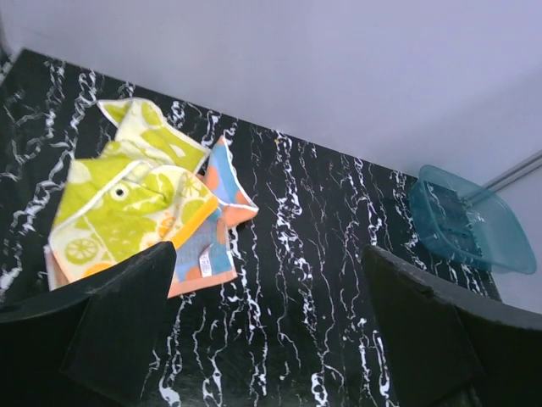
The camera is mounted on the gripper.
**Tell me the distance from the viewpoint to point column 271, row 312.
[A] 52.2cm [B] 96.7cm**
A

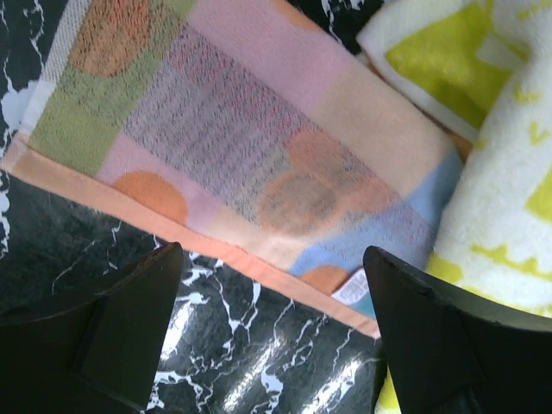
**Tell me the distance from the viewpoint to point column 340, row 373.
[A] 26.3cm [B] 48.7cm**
A

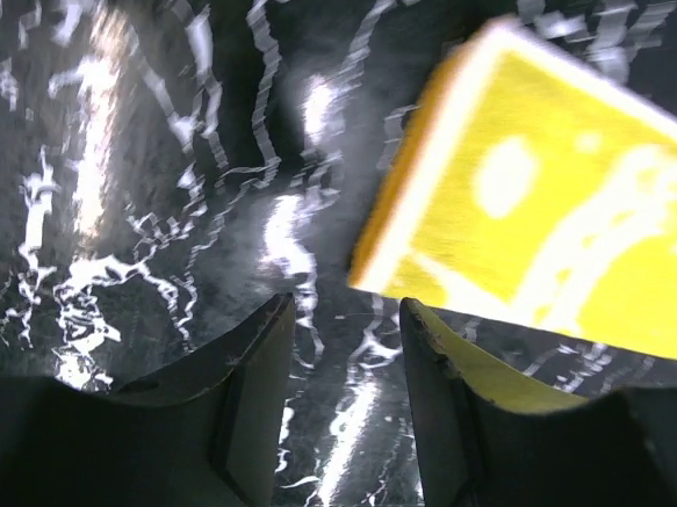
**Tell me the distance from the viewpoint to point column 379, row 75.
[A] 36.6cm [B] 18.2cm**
B

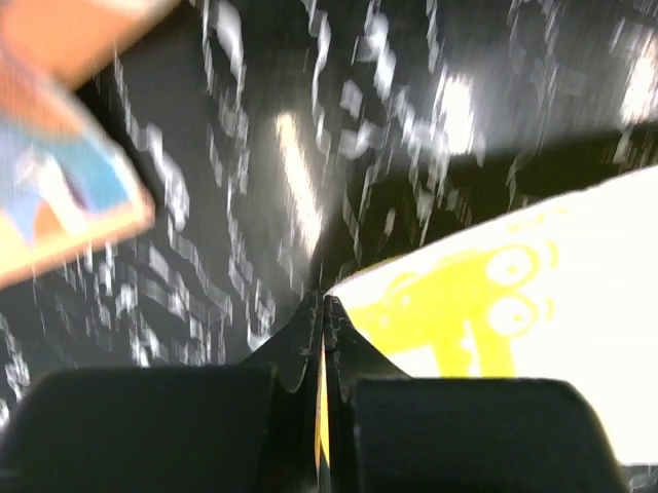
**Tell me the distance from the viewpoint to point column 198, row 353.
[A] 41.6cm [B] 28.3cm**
B

